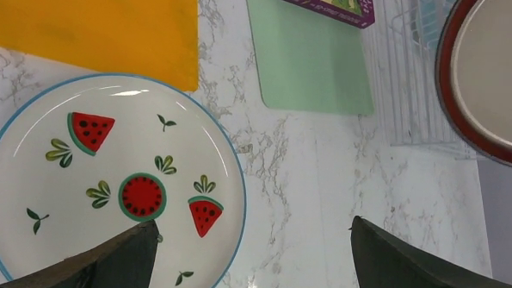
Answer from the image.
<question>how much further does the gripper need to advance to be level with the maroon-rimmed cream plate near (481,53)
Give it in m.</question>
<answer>~0.210 m</answer>
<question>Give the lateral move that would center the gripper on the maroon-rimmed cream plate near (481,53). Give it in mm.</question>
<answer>right: 211 mm</answer>
